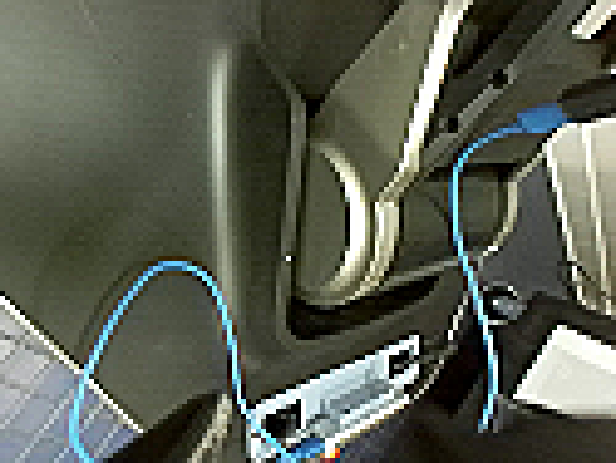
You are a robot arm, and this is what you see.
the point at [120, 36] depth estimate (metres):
0.239
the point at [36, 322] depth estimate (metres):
0.230
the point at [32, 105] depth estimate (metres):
0.216
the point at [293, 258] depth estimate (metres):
0.305
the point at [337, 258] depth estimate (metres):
0.274
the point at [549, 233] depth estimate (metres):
1.596
